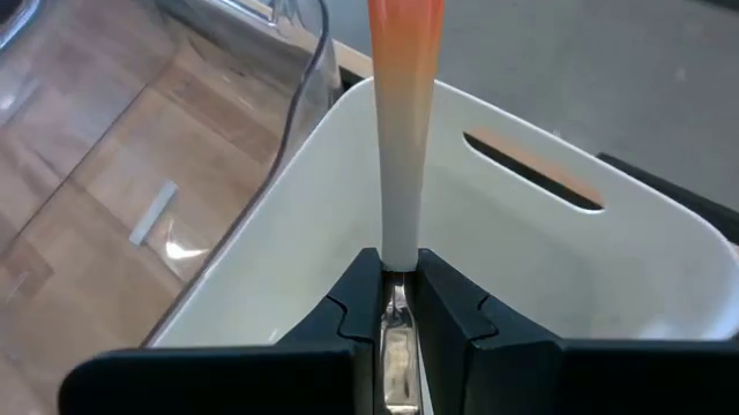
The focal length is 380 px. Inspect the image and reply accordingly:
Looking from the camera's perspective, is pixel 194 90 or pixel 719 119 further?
pixel 194 90

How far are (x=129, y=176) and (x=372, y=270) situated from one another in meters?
0.228

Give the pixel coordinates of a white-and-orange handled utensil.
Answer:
[402, 127]

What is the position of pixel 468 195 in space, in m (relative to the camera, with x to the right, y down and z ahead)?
(0.046, -0.004, 0.172)

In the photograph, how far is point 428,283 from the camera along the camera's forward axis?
8.6cm

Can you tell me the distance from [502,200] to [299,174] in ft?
0.280

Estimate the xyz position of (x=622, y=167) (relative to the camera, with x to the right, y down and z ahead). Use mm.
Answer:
(133, -19, 194)

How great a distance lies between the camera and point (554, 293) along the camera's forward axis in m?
0.172

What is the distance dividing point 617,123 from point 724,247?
118mm

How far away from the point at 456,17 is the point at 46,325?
32.0 cm

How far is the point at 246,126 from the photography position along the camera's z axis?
0.794ft

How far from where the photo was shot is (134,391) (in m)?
0.034

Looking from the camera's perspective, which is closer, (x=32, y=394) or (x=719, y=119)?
(x=719, y=119)

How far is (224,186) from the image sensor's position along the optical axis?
0.232 metres

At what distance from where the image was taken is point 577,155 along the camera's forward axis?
11.9 centimetres

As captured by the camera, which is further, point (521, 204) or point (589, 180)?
point (521, 204)

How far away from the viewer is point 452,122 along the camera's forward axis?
138mm

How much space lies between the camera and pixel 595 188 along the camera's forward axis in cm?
12.3
